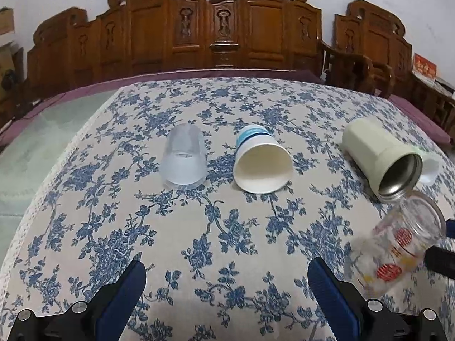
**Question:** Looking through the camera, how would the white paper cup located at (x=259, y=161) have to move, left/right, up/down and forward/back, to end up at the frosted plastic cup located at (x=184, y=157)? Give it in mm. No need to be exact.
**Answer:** left by 90, up by 7, forward by 6

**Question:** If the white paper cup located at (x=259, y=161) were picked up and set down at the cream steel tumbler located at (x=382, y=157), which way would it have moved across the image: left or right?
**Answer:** right

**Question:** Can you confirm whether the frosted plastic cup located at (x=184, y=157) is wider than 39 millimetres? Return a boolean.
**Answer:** True

